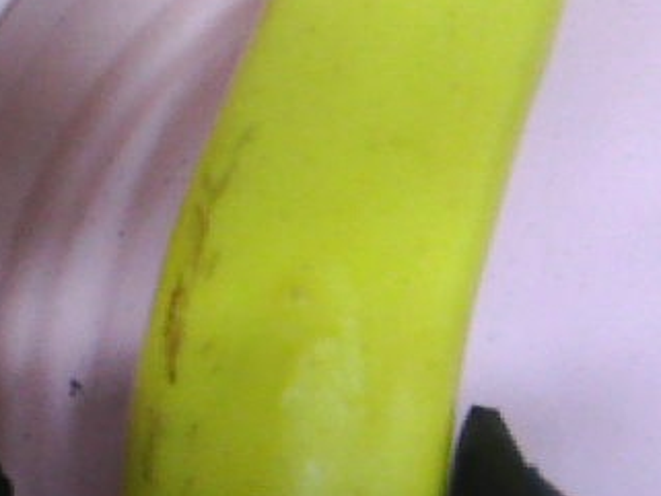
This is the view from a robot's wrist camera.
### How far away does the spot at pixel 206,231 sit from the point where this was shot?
about 10.7 centimetres

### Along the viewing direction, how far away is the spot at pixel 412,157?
about 11.1 centimetres

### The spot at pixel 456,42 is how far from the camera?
about 11.5 centimetres

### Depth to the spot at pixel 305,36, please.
about 11.4 centimetres

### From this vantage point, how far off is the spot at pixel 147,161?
about 14.5 centimetres

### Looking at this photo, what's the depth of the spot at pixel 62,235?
about 13.9 centimetres

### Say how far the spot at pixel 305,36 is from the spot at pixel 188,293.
about 3.2 centimetres

